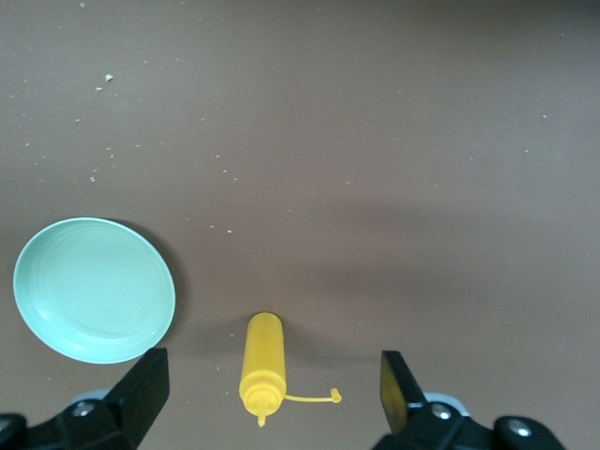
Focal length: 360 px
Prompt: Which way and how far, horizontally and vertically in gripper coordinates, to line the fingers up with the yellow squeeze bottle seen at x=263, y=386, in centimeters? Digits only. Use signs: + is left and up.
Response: [2.6, -12.1]

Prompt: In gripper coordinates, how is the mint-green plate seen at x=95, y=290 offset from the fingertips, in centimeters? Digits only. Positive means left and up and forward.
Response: [26.0, -6.0, 30.9]

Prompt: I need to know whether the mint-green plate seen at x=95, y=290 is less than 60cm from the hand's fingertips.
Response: Yes.

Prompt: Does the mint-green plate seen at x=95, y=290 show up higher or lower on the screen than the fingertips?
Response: Higher.

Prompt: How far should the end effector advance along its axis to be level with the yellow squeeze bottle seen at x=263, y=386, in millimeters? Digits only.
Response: 182

